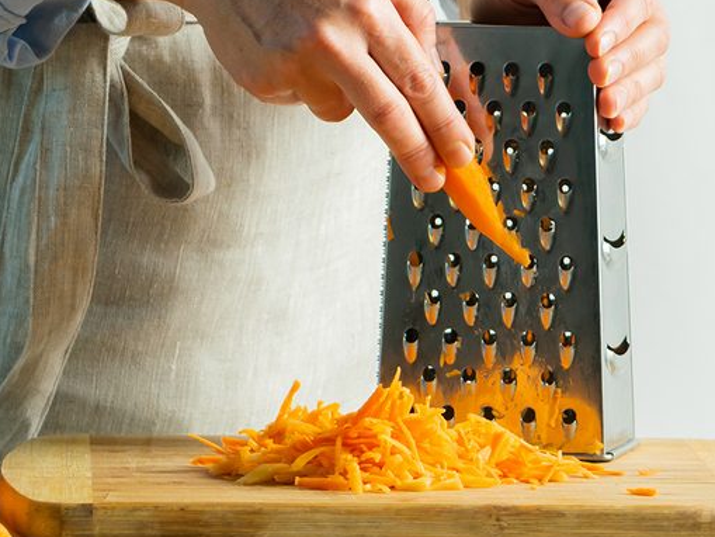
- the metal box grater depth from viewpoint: 1085 millimeters.
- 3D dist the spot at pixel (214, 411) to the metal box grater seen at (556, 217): 285 millimeters.
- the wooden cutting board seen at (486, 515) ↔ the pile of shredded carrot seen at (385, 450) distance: 63 millimeters.
